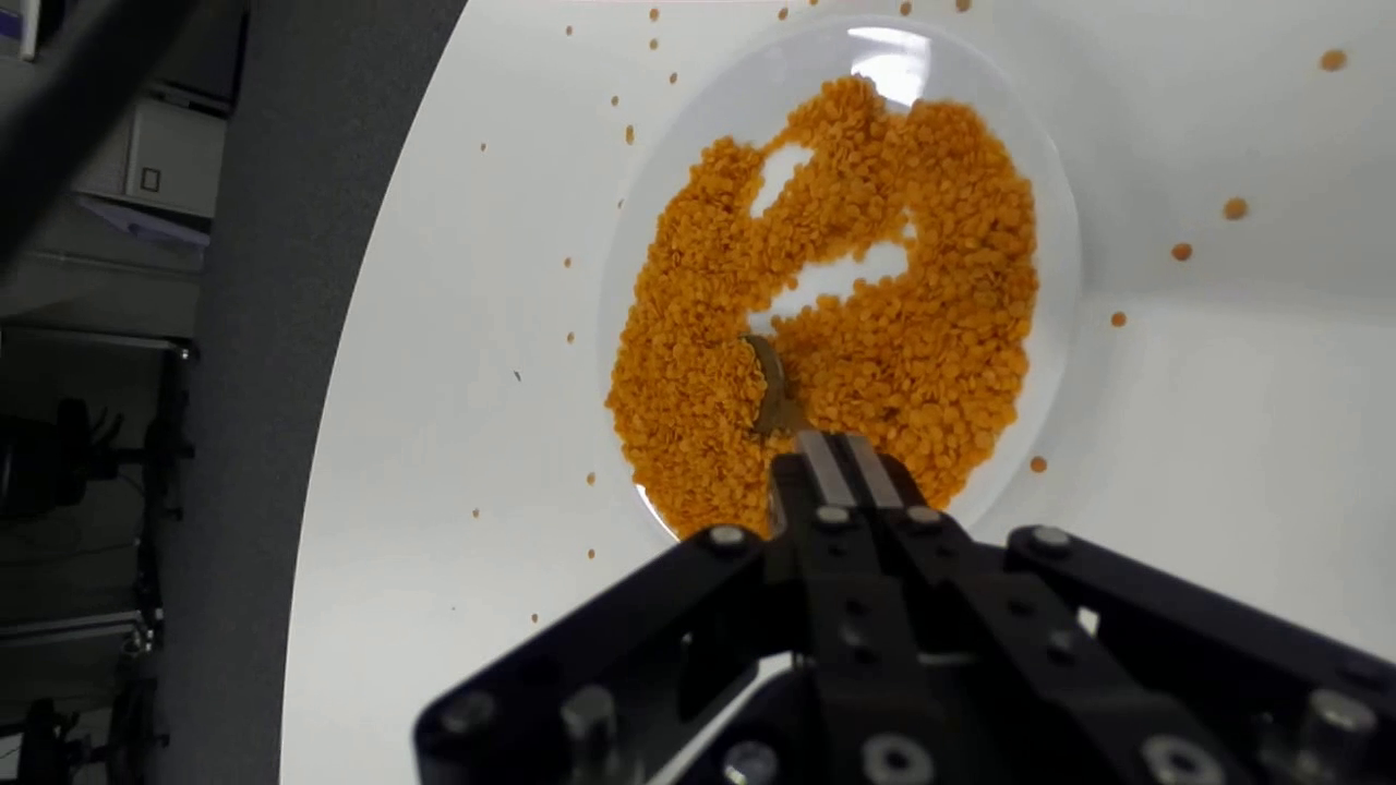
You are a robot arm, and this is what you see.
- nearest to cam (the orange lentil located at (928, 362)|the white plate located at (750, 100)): the orange lentil
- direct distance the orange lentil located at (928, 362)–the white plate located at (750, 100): 12.4 centimeters
